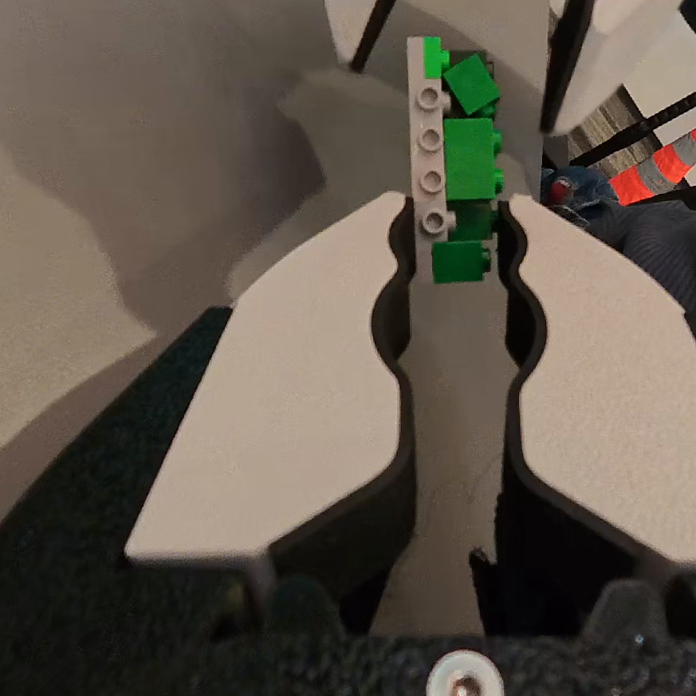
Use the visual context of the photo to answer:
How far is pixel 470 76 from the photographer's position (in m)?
0.12

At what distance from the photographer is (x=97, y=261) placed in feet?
0.44

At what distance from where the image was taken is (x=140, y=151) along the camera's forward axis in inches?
5.92

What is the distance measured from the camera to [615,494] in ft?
0.22

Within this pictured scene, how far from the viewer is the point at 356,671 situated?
56 millimetres

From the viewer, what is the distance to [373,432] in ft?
0.26

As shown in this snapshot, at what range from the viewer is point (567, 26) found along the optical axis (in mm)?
112

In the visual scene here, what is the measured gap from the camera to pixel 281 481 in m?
0.07

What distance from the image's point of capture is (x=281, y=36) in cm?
20.6
